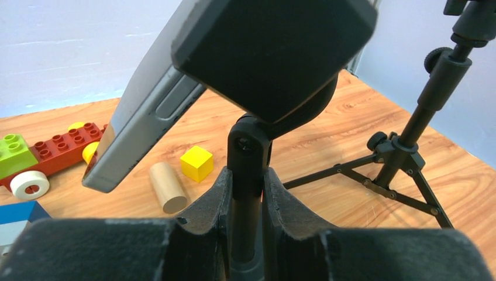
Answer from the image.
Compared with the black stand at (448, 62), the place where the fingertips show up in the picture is lower.
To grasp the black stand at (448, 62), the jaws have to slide right.
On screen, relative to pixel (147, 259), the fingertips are higher.
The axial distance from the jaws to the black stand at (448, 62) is 75 millimetres.
